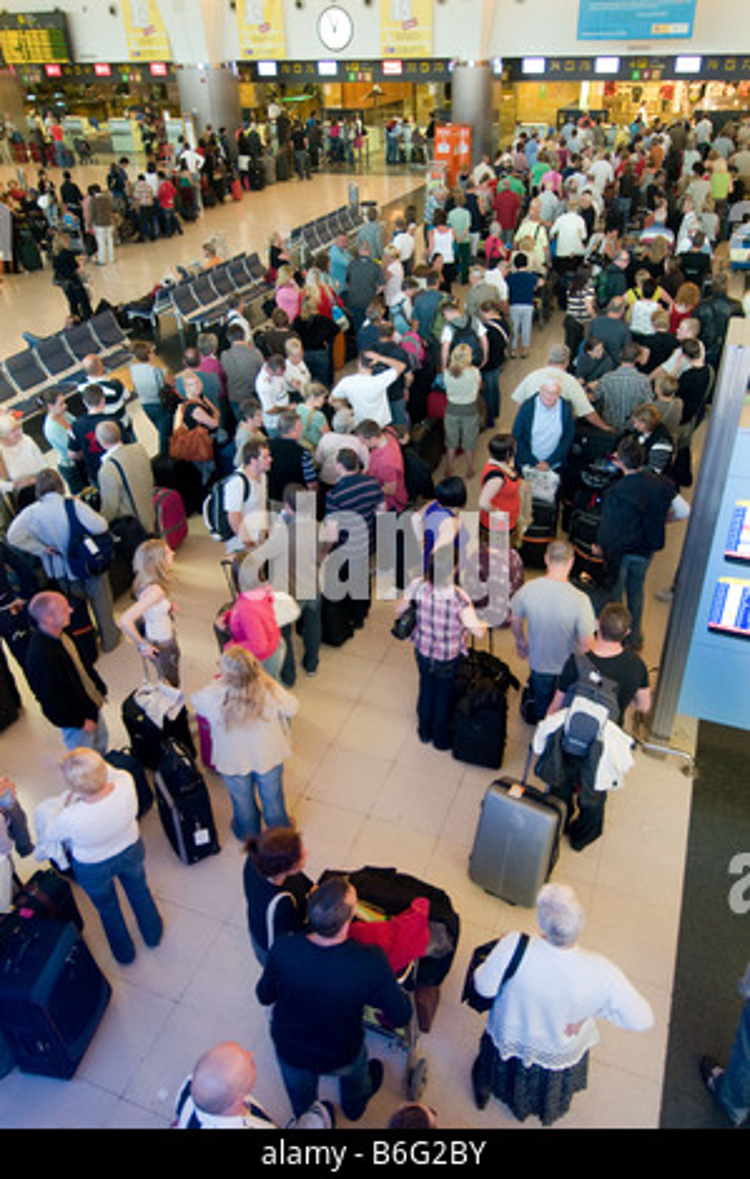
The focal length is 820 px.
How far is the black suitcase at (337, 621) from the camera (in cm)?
585.5
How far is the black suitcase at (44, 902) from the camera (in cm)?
368.0
